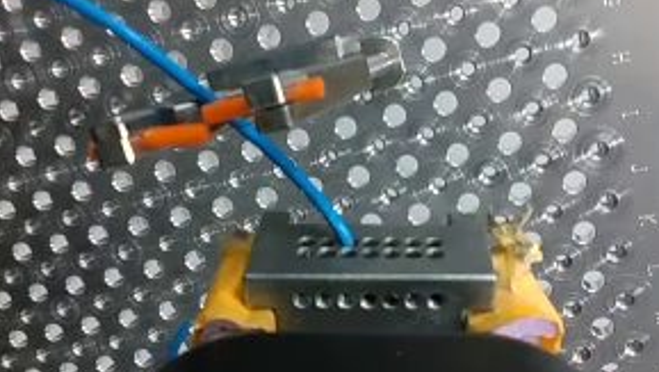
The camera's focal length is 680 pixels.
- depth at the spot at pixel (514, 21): 10.7 inches
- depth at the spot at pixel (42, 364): 13.9 inches
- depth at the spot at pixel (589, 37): 10.5 inches
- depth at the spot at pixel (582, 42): 10.5 inches
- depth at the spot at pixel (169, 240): 12.8 inches
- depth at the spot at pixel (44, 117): 12.6 inches
